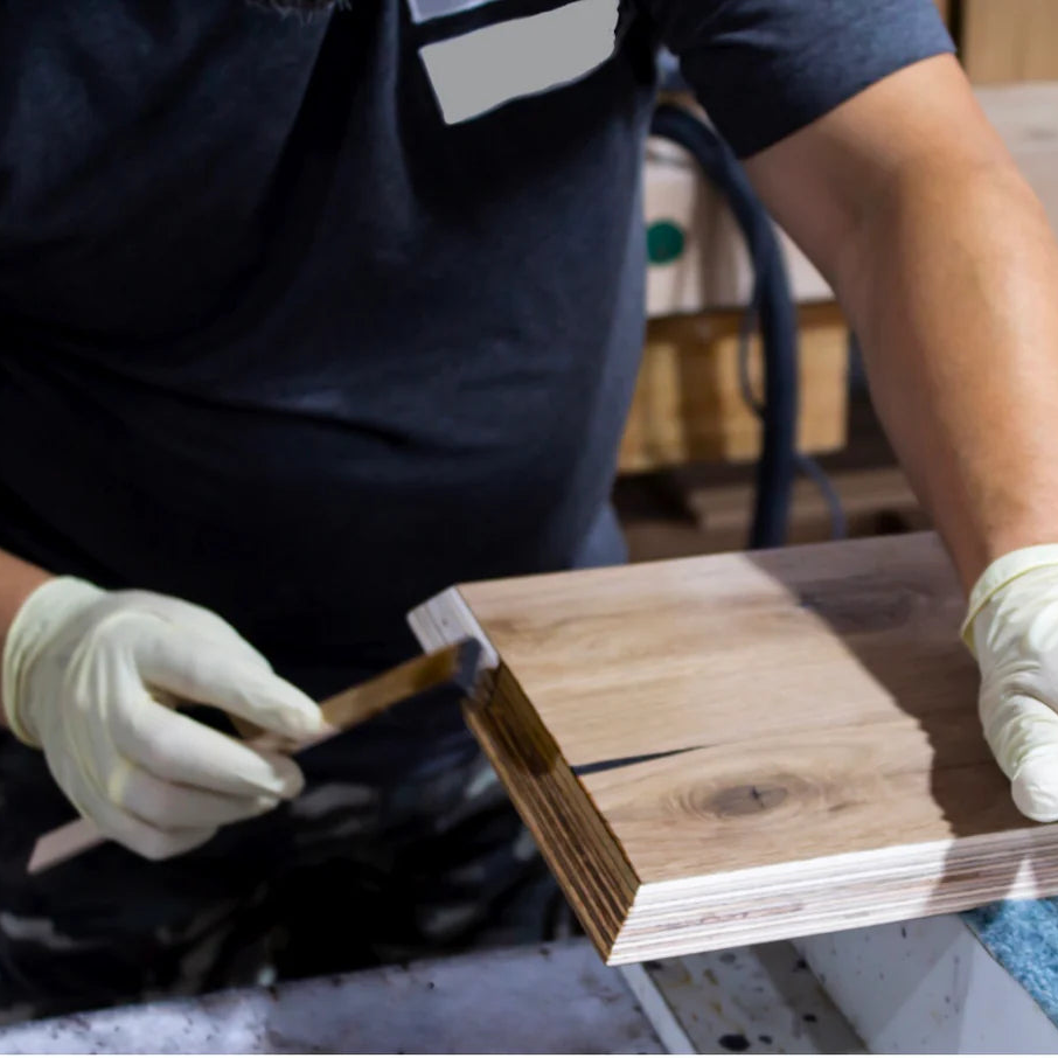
Judging by eye, the black hose at (766, 313) is 1.71 metres from the camera.
Looking through the camera, the hand tool at (336, 718) is about 1.15 metres away.
From one end to the other, the hand tool at (336, 718) is roughly 0.21 metres.
